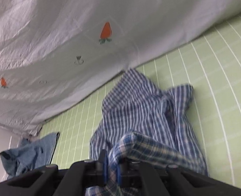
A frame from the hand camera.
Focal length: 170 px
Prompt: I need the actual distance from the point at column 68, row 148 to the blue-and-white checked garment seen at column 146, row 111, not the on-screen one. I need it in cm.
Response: approx 33.0 cm

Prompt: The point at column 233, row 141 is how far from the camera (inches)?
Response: Approximately 8.9 in.

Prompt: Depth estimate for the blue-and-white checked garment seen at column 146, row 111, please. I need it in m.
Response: I'd say 0.367 m.

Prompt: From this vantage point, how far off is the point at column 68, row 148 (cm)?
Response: That's 55.5 cm.

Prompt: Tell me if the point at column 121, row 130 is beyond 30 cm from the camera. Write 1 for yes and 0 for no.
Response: 1

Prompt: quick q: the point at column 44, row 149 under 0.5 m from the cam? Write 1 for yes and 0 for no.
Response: 0

